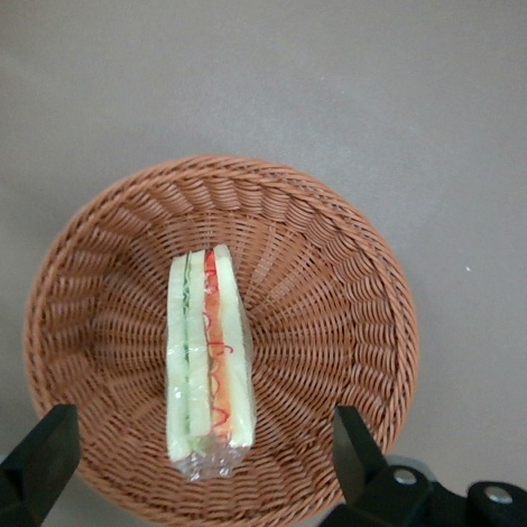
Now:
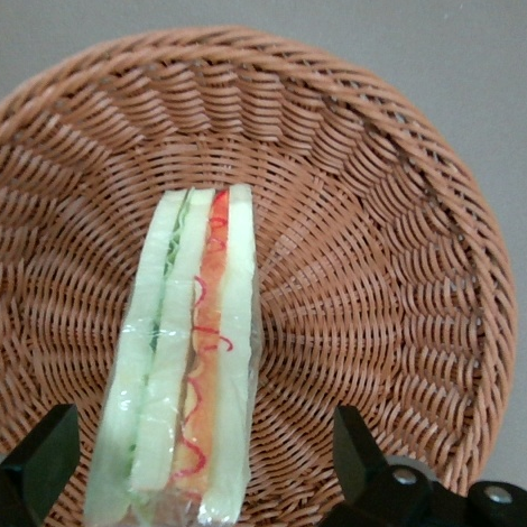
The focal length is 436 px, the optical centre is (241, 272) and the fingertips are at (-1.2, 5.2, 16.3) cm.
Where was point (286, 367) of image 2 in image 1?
[277, 355]
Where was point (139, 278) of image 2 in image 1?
[169, 320]
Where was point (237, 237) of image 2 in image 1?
[224, 281]
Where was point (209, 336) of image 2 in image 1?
[218, 347]
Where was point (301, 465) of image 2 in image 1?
[303, 420]
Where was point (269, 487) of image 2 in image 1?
[285, 439]
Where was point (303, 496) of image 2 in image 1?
[309, 440]
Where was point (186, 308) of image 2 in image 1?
[201, 333]
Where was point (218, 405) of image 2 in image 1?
[230, 384]
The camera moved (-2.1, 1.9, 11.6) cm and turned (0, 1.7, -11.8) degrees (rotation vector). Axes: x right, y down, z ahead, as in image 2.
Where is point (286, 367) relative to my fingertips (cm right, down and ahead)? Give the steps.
Match in image 1: (277, 355)
Lens distortion: small
With the camera's turn undone = (277, 355) rotated by (0, -1.7, 11.8) degrees = (246, 359)
Shift in x = 246 − 286 = -40 px
Pixels from centre = 246 − 241 = 5 px
Depth = (focal length × move right − pixels from centre × move ahead) / shift = (436 × (-2.1) − 5 × 11.6) / (-40) = (-915.6 − 58) / (-40) = -973.6 / (-40) = 24.3 cm
Right of the camera = (x − centre x) × depth / focal length = (286 − 241) × 24.3 / 436 = 2.5 cm
Down from the camera = (y − centre y) × depth / focal length = (367 − 272) × 24.3 / 436 = 5.3 cm
From the fingertips = (right, down, depth) − fingertips = (2.5, 5.3, 24.3) − (-1.2, 5.2, 16.3) = (3.7, 0.1, 8.0) cm
Would closing now pinch that exact spot? no
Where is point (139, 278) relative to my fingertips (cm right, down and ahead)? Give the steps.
Match in image 1: (169, 320)
Lens distortion: small
With the camera's turn undone = (169, 320) rotated by (0, -1.7, 11.8) degrees = (147, 303)
Shift in y = 303 − 278 = 25 px
Pixels from centre = 303 − 272 = 31 px
Depth = (focal length × move down − pixels from centre × move ahead) / shift = (436 × 1.9 − 31 × 11.6) / 25 = (828.4 − 359.6) / 25 = 468.8 / 25 = 18.8 cm
Right of the camera = (x − centre x) × depth / focal length = (139 − 241) × 18.8 / 436 = -4.4 cm
Down from the camera = (y − centre y) × depth / focal length = (278 − 272) × 18.8 / 436 = 0.3 cm
From the fingertips = (right, down, depth) − fingertips = (-4.4, 0.3, 18.8) − (-1.2, 5.2, 16.3) = (-3.2, -4.9, 2.5) cm
Would closing now pinch that exact spot? no
